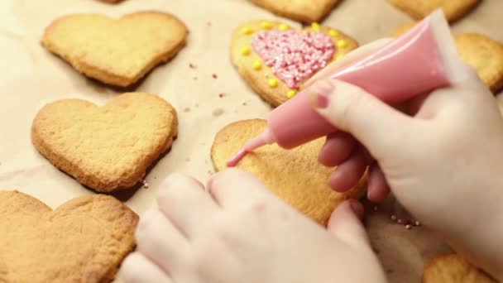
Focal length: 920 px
By real-world size, the winner out of the piping bag tip at (x=251, y=146) and the heart-shaped cookie at (x=284, y=169) is the heart-shaped cookie.
Of the heart-shaped cookie at (x=284, y=169) and the piping bag at (x=375, y=77), the camera is closer to the piping bag.
The true length of the piping bag at (x=375, y=77), not its pixel size, is four inches.
